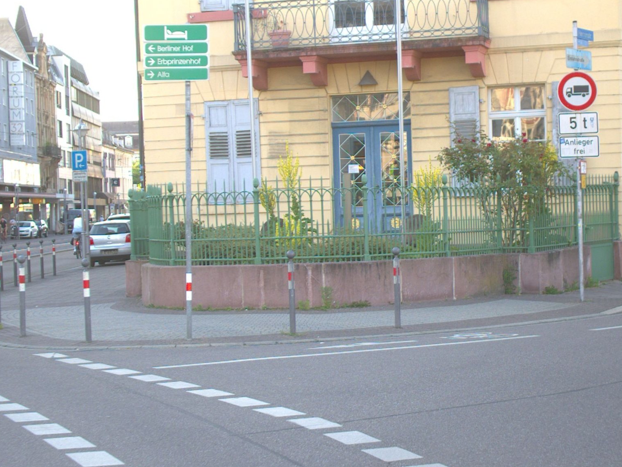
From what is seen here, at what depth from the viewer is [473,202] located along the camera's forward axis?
26.2 meters

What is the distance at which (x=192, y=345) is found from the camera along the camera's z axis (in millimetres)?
15571

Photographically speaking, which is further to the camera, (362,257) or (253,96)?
(253,96)

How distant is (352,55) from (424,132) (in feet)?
6.74

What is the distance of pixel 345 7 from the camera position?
88.7 feet

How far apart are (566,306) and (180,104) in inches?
422

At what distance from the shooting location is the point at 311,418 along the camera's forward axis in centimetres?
1001

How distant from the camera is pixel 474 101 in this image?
2611cm

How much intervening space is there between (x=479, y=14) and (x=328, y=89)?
3.22 meters

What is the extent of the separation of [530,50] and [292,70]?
15.2 feet

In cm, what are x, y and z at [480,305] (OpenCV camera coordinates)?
(241, 100, 1984)

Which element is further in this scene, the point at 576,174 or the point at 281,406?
the point at 576,174

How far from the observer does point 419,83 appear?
1042 inches

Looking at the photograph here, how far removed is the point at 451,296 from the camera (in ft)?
67.6

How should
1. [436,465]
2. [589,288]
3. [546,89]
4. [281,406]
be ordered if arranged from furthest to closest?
1. [546,89]
2. [589,288]
3. [281,406]
4. [436,465]

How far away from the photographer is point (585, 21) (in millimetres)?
25527

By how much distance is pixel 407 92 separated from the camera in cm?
2828

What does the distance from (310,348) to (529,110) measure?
482 inches

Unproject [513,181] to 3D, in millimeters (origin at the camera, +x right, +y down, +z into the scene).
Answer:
(3225, -822, 22353)

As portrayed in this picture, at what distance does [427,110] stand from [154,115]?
18.8ft

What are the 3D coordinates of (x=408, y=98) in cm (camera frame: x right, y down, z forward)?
(198, -272, 2843)

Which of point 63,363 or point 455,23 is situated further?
point 455,23

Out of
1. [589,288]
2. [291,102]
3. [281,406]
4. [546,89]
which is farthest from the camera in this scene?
[546,89]
